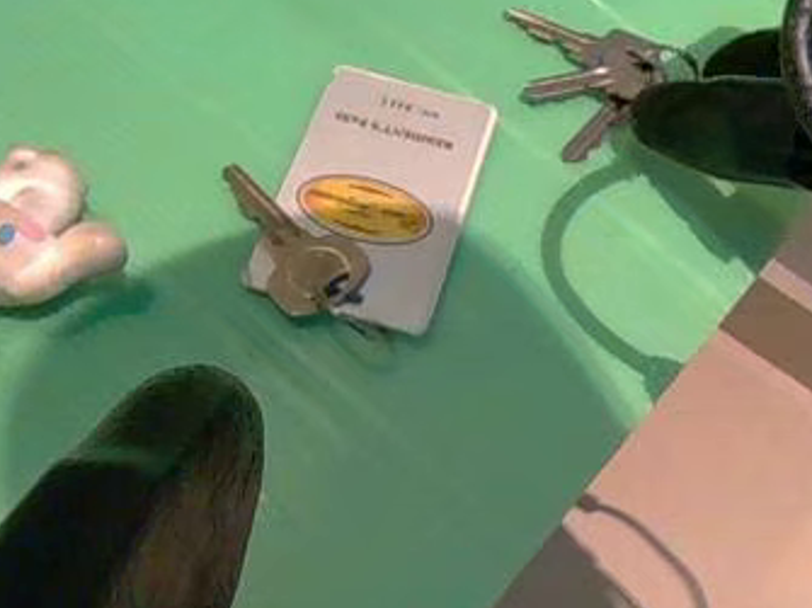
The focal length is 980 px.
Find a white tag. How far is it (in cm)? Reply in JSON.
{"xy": [384, 170], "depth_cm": 27.0}
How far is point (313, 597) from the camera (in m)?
0.225
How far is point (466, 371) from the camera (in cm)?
25.5
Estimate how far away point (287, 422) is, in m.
0.239
